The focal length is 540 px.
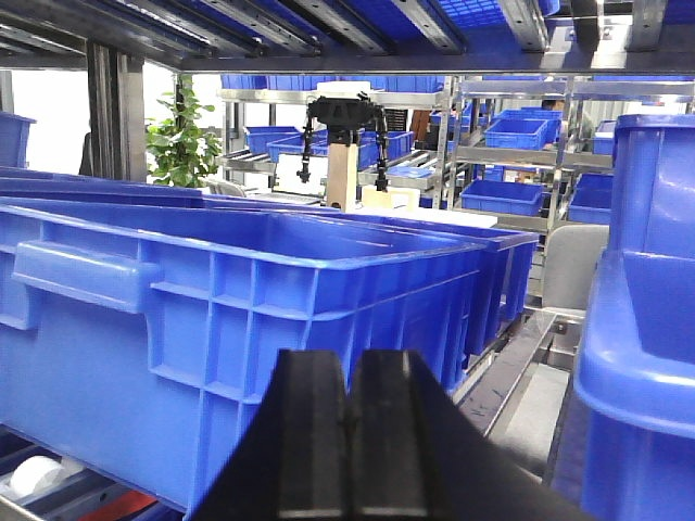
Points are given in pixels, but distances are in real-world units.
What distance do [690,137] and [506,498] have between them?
21.89 inches

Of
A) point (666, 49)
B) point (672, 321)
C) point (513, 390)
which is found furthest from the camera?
point (666, 49)

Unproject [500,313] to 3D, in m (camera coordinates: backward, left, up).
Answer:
(-0.703, -0.202, -0.094)

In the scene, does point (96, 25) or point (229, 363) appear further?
point (96, 25)

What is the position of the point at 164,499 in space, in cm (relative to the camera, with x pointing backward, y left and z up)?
(-32.5, 10.9, -15.6)

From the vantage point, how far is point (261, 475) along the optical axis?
0.078 metres

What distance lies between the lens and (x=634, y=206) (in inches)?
21.49

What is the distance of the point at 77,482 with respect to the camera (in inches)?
15.12

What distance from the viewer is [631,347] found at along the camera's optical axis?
0.647 feet

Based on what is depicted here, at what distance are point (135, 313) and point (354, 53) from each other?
87.4cm

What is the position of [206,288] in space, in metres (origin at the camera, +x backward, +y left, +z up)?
(-0.301, 0.078, -0.026)

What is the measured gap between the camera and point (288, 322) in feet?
0.920

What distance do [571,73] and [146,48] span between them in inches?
33.47

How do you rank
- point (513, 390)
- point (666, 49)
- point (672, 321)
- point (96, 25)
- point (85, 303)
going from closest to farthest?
point (85, 303) < point (672, 321) < point (513, 390) < point (666, 49) < point (96, 25)

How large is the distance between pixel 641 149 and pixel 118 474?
536 mm

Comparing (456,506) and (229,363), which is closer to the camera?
(456,506)

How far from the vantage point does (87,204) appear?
51.7 centimetres

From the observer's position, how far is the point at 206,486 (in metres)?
0.309

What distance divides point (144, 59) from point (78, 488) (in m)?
0.995

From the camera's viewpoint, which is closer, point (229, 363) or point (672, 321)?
point (229, 363)

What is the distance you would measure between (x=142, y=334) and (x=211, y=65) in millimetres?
1003

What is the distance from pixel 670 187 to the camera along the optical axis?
0.529 meters

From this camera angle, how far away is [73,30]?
1.040 metres
